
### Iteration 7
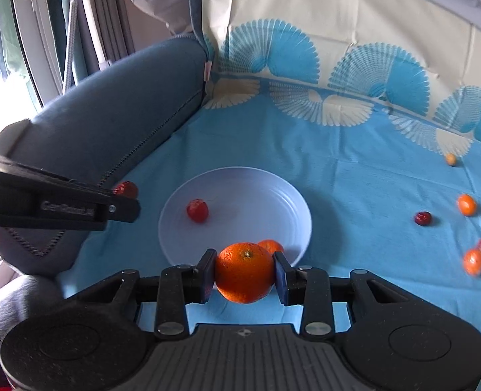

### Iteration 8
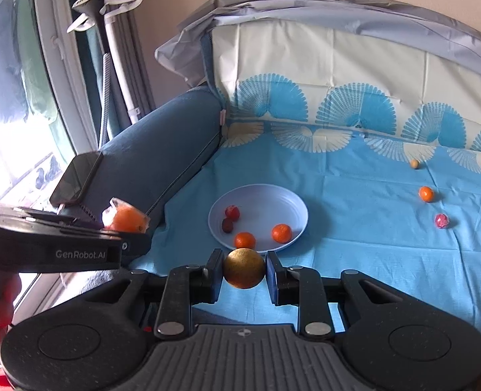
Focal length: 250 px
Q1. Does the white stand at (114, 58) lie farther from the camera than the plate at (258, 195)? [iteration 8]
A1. yes

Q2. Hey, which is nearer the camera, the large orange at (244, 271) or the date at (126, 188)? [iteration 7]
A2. the large orange

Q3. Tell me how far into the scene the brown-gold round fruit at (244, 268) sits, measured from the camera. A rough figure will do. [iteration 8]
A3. around 124 mm

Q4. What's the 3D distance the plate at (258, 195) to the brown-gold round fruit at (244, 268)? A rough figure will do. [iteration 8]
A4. around 440 mm

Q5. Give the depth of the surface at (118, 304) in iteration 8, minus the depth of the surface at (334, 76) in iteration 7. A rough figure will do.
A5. -466 mm

